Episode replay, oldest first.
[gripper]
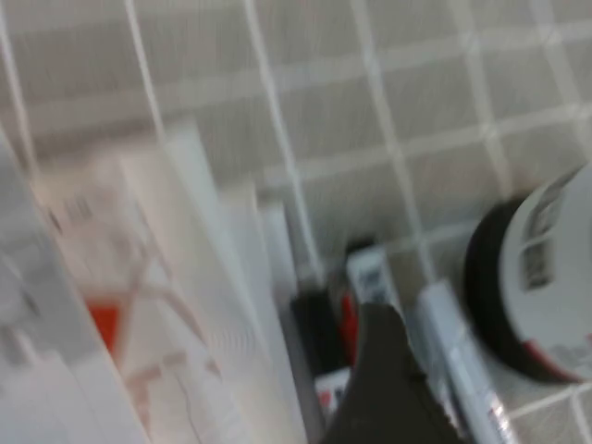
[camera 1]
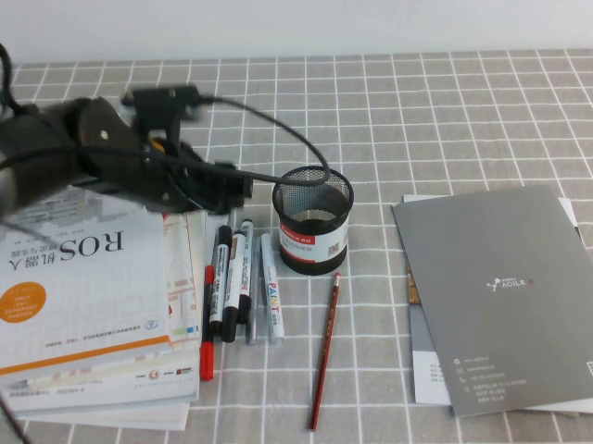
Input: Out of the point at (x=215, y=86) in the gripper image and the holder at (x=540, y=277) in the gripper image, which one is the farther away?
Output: the point at (x=215, y=86) in the gripper image
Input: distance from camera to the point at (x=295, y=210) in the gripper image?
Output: 23.0 cm
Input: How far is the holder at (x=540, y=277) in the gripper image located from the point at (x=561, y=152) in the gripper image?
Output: 9.3 cm
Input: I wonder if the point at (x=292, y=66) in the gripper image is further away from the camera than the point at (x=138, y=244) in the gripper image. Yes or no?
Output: yes
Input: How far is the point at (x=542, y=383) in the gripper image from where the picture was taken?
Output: 23.3 cm
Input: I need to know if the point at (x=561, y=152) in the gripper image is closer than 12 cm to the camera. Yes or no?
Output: no
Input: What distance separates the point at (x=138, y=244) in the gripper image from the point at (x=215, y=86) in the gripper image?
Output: 8.3 cm
